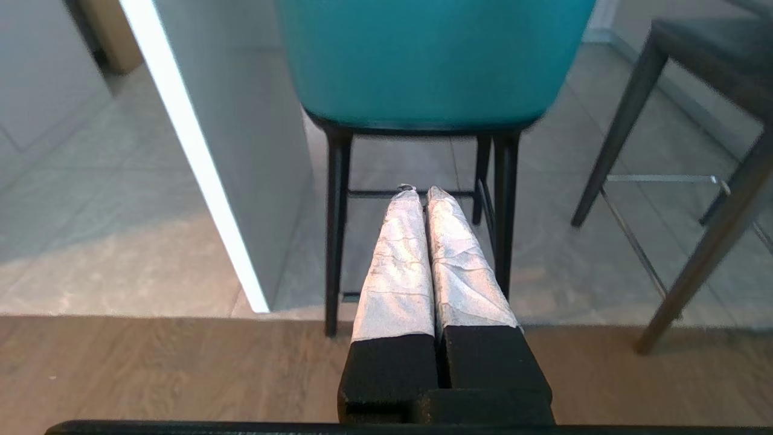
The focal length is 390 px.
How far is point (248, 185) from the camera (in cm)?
80.9
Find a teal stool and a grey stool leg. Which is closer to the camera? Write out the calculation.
Teal stool: pixel (412, 67), depth ≈ 46.2 cm
Grey stool leg: pixel (653, 58), depth ≈ 82.3 cm
Comparison: 46.2 < 82.3
Closer: teal stool
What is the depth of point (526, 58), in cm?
46.2
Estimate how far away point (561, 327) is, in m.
0.93
